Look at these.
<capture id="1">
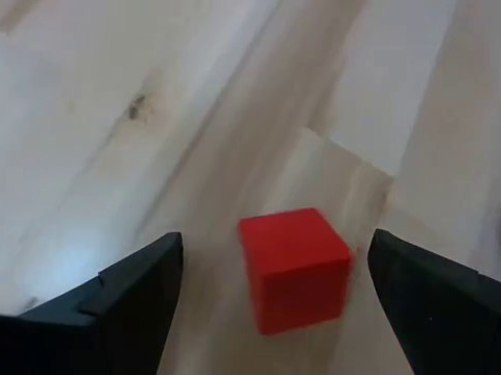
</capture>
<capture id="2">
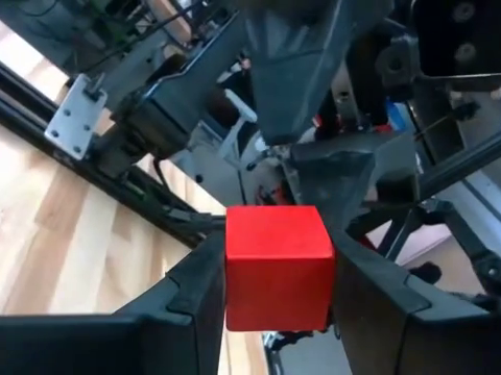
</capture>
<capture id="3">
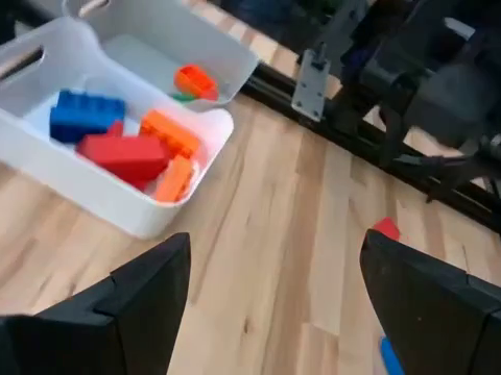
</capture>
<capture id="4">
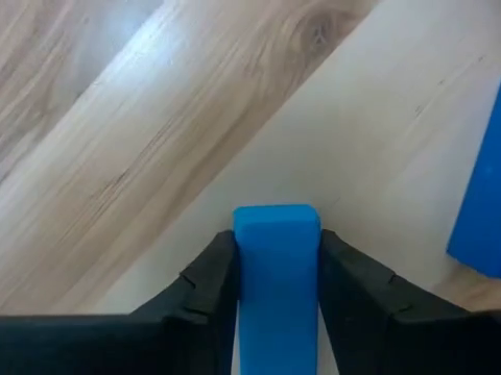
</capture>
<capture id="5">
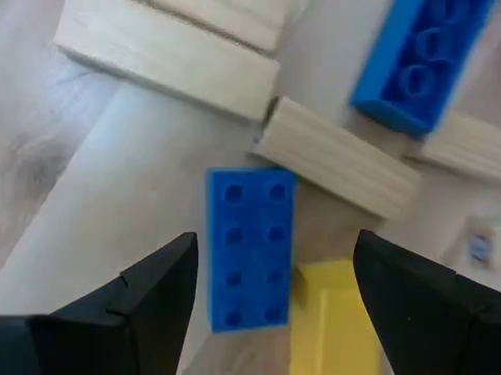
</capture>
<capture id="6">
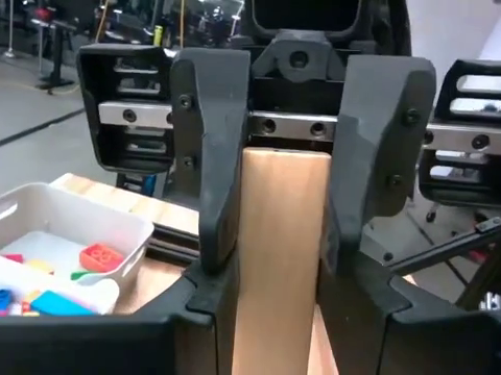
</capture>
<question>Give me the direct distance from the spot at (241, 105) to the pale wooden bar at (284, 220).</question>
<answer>It's about 42 mm.</answer>
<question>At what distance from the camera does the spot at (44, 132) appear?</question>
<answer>The camera is 2869 mm from the spot at (44, 132).</answer>
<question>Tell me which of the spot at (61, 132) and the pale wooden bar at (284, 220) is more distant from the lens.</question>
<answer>I think the spot at (61, 132).</answer>
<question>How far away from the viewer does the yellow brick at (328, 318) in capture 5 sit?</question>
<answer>The yellow brick at (328, 318) in capture 5 sits about 131 mm away.</answer>
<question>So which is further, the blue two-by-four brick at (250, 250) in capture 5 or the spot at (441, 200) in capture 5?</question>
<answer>The spot at (441, 200) in capture 5 is farther.</answer>
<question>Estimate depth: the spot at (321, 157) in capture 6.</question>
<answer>Somewhere near 92 mm.</answer>
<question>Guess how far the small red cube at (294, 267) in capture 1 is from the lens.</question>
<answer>Roughly 94 mm.</answer>
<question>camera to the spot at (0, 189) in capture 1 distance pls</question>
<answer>Depth: 103 mm.</answer>
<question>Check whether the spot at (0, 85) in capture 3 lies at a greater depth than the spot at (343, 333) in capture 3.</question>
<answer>No.</answer>
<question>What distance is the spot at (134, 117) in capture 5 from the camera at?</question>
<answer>Close to 130 mm.</answer>
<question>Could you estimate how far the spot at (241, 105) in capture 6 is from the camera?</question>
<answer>The depth is 111 mm.</answer>
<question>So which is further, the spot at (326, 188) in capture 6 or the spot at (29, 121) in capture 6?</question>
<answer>The spot at (29, 121) in capture 6 is deeper.</answer>
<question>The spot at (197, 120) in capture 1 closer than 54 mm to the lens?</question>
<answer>No.</answer>
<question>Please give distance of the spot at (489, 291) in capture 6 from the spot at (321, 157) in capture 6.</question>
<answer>They're about 581 mm apart.</answer>
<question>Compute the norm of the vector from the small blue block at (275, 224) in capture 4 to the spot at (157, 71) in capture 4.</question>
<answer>53 mm</answer>
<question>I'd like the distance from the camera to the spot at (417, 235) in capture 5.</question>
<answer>I'd estimate 173 mm.</answer>
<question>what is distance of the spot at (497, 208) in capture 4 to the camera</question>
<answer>The camera is 103 mm from the spot at (497, 208) in capture 4.</answer>
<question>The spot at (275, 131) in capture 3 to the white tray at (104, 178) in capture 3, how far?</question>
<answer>My estimate is 290 mm.</answer>
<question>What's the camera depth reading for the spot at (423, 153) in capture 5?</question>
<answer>The spot at (423, 153) in capture 5 sits about 150 mm away.</answer>
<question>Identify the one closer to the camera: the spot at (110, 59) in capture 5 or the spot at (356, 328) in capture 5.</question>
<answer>Closer: the spot at (110, 59) in capture 5</answer>
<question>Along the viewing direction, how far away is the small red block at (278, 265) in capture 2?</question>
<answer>The depth is 91 mm.</answer>
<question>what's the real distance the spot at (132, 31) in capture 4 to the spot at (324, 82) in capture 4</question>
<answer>~55 mm</answer>
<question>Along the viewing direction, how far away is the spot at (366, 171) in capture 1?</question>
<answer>About 137 mm.</answer>
